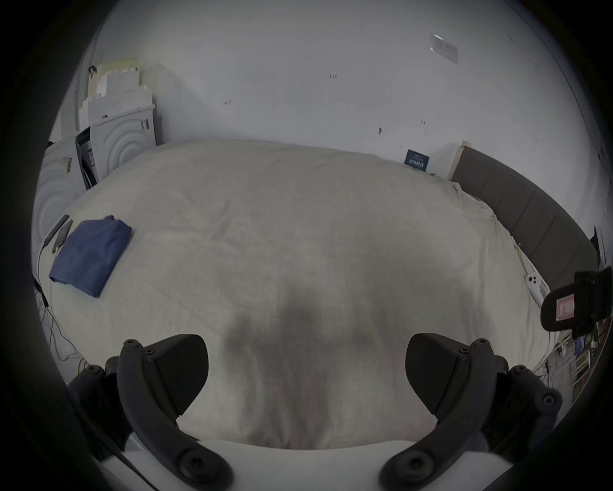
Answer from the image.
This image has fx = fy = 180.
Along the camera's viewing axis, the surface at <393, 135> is 35.8 in out.
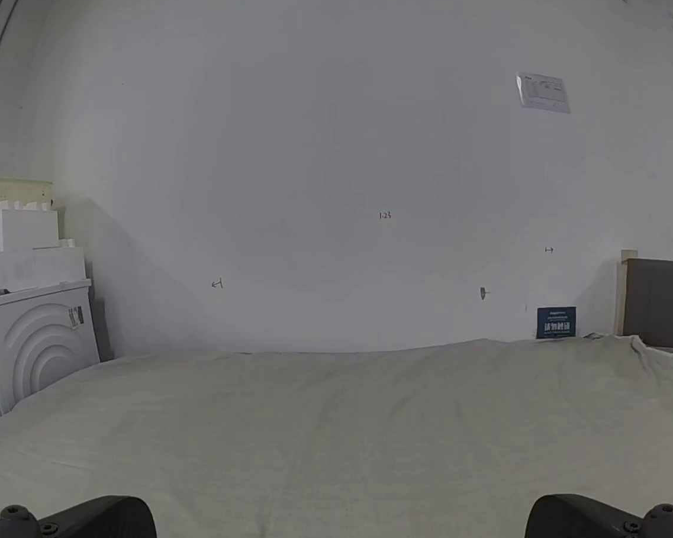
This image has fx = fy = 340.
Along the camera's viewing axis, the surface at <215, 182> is 48.3 in out.
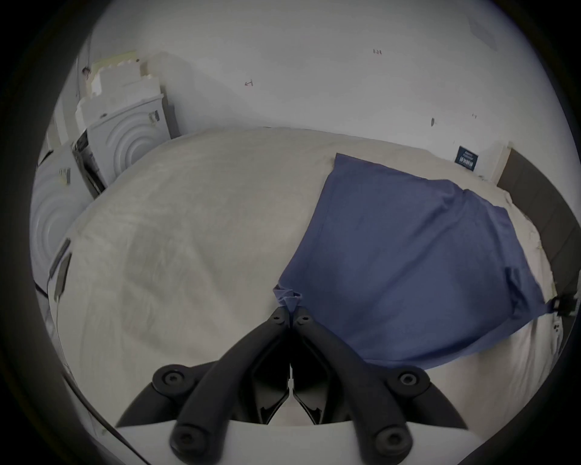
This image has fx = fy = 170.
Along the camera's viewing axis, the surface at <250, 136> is 24.5 in out.
